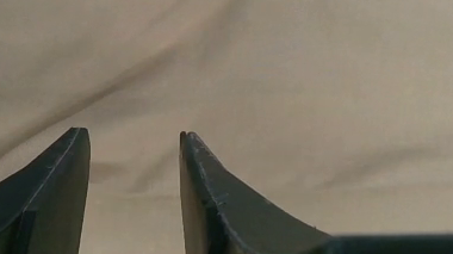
Question: what's the forward distance to the cloth near (367, 98) from the fingertips along the gripper's axis
Report lengths in millimeters.
Answer: Around 62 millimeters.

Question: The cloth near (367, 98), relative to the gripper: left side or right side?
Answer: Right.

